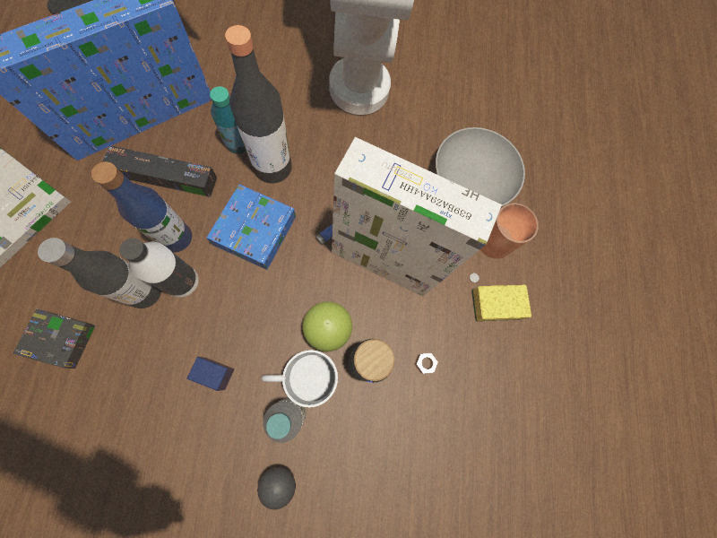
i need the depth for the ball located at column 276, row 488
21.7 in
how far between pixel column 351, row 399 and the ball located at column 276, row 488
6.8 in
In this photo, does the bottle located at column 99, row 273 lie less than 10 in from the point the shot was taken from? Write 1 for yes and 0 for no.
0
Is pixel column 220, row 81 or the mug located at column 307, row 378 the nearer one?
the mug located at column 307, row 378
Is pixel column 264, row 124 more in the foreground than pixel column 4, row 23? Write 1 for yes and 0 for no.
1
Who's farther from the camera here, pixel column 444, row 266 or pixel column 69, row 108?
pixel column 69, row 108
